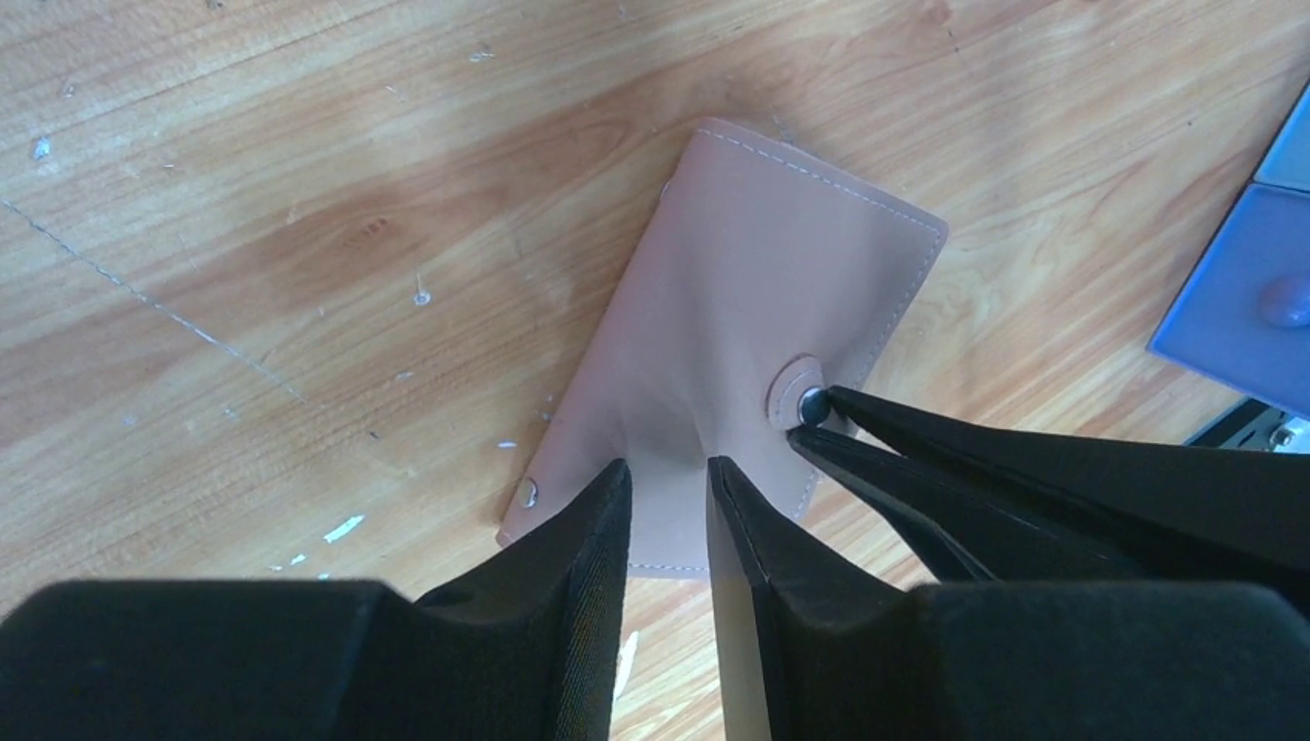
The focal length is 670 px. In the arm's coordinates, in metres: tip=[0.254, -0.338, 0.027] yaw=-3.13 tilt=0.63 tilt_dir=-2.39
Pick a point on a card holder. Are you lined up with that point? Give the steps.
Card holder: at (774, 294)
Spot straight below the gripper: (651, 446)
Gap right in the picture ≈ 0.028 m
Gap up in the picture ≈ 0.034 m
Picture right, in the arm's axes = (cos(yaw), sin(yaw)) = (cos(-3.13), sin(-3.13)) = (-1.000, -0.012)
Picture up, in the arm's axes = (-sin(yaw), cos(yaw)) = (0.012, -1.000)
Move = gap right · picture right + gap up · picture up = 0.028 · (-1.000, -0.012) + 0.034 · (0.012, -1.000) = (-0.028, -0.034) m
Target = tip + move = (0.254, -0.338) + (-0.028, -0.034) = (0.226, -0.372) m
Distance to move = √((-0.028)² + (-0.034)²) = 0.044 m
Lined up (within 0.02 m)? 0.044 ≥ 0.02, so no
